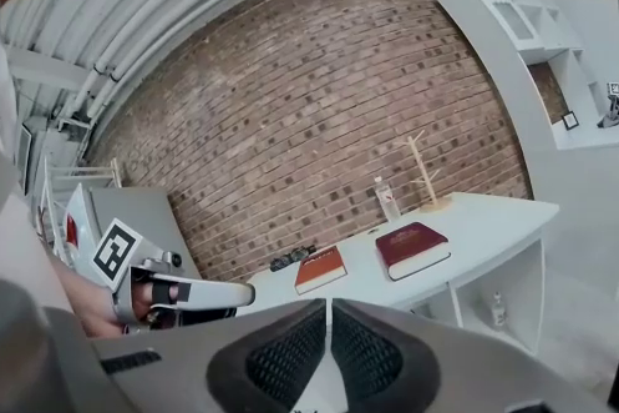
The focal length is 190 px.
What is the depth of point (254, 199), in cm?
101.1
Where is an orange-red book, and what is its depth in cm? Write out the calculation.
Pixel: (320, 268)
Edge pixels: (295, 279), (343, 258)
Apparent size = √((343 − 295)² + (279 − 258)²) = 52 px
Actual size ≈ 17.7 cm
Distance from the camera = focal length × actual size ÷ apparent size = 190 × 17.7 ÷ 52 = 64.7 cm
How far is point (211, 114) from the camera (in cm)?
98.3
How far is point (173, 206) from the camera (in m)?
1.08
